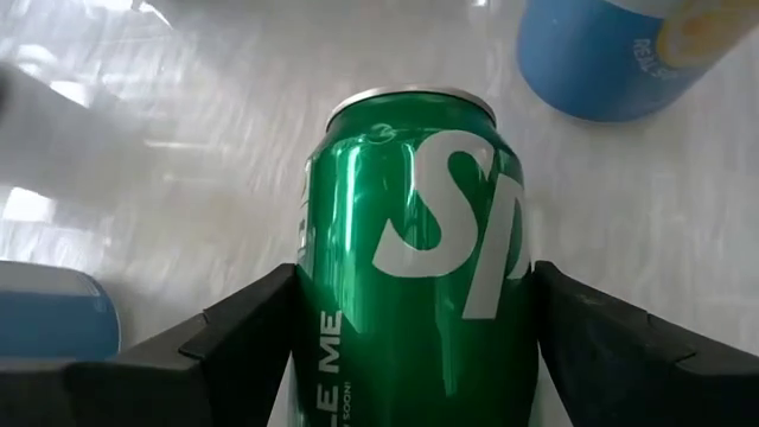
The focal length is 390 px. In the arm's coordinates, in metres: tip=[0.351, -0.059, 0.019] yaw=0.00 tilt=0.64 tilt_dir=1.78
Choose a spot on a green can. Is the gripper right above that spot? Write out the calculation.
Green can: at (415, 273)
Going straight down, the gripper lands at: (417, 284)
Offset right in the image: about 0.001 m
Offset up in the image: about -0.001 m
Image right, in the arm's axes = (cos(yaw), sin(yaw)) = (cos(0.00), sin(0.00)) = (1.000, 0.000)
Image up, in the arm's axes = (-sin(yaw), cos(yaw)) = (0.000, 1.000)
Move = offset right * image right + offset up * image up = 0.001 * (1.000, 0.000) + (-0.001) * (0.000, 1.000) = (0.001, -0.001) m
New position = tip + move = (0.351, -0.059) + (0.001, -0.001) = (0.352, -0.060) m
Length of the move = sqrt(0.001^2 + (-0.001)^2) = 0.001 m
Lined up (within 0.02 m)? 0.001 < 0.02, so yes
